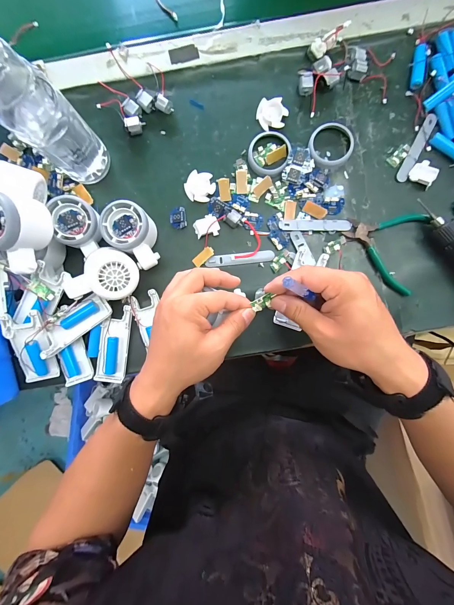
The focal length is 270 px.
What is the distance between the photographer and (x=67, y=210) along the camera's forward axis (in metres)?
0.33

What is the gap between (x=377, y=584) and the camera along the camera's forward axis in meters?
0.20

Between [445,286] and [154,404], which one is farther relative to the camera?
[445,286]

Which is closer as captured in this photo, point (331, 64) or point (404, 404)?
point (404, 404)

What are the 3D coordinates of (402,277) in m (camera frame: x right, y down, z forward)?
(0.240, -0.035, 0.368)

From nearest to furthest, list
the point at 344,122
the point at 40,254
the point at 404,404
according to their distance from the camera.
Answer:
the point at 404,404 → the point at 40,254 → the point at 344,122

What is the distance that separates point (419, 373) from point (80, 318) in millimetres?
385

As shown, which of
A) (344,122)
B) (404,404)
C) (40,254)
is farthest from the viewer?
(344,122)

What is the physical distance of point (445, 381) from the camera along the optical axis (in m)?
0.24

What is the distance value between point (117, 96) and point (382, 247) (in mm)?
412

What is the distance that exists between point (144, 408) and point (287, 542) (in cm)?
16.2

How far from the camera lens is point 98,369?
367 millimetres

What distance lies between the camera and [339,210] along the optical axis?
0.36 m

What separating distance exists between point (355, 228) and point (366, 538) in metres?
0.34

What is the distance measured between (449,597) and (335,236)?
0.35m

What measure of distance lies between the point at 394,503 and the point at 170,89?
1068mm

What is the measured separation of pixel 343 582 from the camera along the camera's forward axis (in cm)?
18.0

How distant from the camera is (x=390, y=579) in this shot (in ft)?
0.66

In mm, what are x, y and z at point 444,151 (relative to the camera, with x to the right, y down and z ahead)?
(287, -200, 355)

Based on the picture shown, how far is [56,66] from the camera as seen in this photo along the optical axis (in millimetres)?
378

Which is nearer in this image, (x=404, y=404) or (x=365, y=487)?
(x=404, y=404)

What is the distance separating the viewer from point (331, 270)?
246mm

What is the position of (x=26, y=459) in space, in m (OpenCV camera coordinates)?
(-0.861, 0.673, 1.151)
